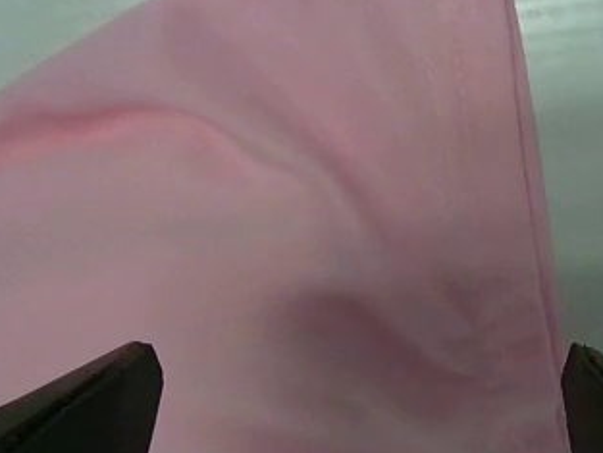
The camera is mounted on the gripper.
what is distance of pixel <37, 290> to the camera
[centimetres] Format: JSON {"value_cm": 22.4}
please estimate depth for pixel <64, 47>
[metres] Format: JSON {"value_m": 0.207}
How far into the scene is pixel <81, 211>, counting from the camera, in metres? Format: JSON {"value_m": 0.215}
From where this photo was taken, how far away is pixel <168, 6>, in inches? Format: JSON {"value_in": 7.8}
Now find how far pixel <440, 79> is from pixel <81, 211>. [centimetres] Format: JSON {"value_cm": 10.3}
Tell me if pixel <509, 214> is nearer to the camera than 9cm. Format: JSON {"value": false}
